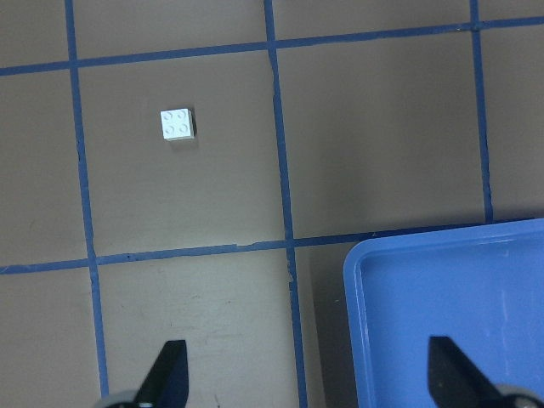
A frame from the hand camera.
Prompt: How far away does the surface at <359, 286> sit from the point where this was shot?
A. 45.8 cm
B. 106.5 cm
C. 162.3 cm
D. 69.8 cm
Response: A

Prompt: What's the 3D distance the surface at <32, 82> to the surface at <301, 381>?
A. 18.1 cm
B. 29.7 cm
C. 48.6 cm
Response: C

Prompt: What's the range from the camera to the surface at <479, 95>?
A. 47.0 cm
B. 24.2 cm
C. 91.1 cm
Response: A

Prompt: How far does the surface at <212, 57> lie from the point of view of this shot?
A. 47.2 cm
B. 92.8 cm
C. 24.0 cm
D. 12.2 cm
Response: A

Prompt: I want to know how far the surface at <301, 381> is from the camera.
A. 47.6 cm
B. 33.5 cm
C. 67.8 cm
Response: A

